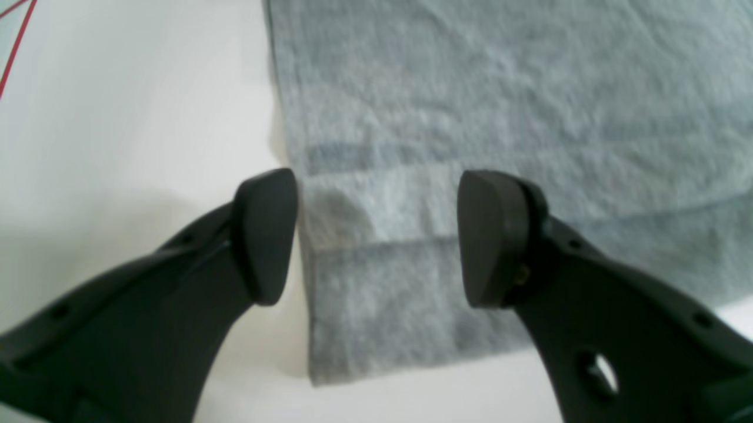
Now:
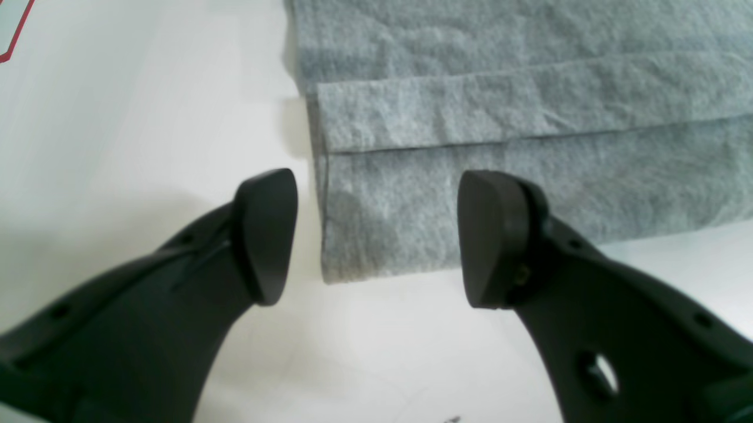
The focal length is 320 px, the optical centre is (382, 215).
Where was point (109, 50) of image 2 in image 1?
[94, 132]
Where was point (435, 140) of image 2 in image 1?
[421, 232]
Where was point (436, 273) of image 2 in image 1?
[421, 371]
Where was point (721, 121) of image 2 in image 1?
[709, 207]
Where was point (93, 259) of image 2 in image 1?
hidden
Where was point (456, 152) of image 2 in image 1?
[442, 244]
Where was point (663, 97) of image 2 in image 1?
[646, 185]
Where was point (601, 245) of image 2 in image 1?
hidden
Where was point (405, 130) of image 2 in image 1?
[391, 224]
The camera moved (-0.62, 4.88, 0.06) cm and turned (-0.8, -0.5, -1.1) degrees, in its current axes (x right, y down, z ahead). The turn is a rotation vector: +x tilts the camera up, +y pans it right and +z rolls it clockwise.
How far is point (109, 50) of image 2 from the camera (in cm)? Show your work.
Same point in image 1: (94, 132)
Lens distortion: small
Without the rotation = (94, 132) rotated by (0.8, 0.5, 1.1) degrees = (100, 122)
Shift in y = 122 - 50 = 72 px
Pixels from centre = 122 - 215 = -93 px
Depth = (focal length * move down - pixels from centre * move ahead) / shift = (320 * 4.88 - (-93) * 0.06) / 72 = (1561.6 - (-5.58)) / 72 = 1567.18 / 72 = 21.8 cm
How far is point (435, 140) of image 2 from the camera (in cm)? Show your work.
Same point in image 1: (421, 232)
Lens distortion: small
Without the rotation = (421, 232) rotated by (0.8, 0.5, 1.1) degrees = (424, 228)
Shift in y = 228 - 140 = 88 px
Pixels from centre = 228 - 215 = 13 px
Depth = (focal length * move down - pixels from centre * move ahead) / shift = (320 * 4.88 - 13 * 0.06) / 88 = (1561.6 - 0.78) / 88 = 1560.82 / 88 = 17.7 cm
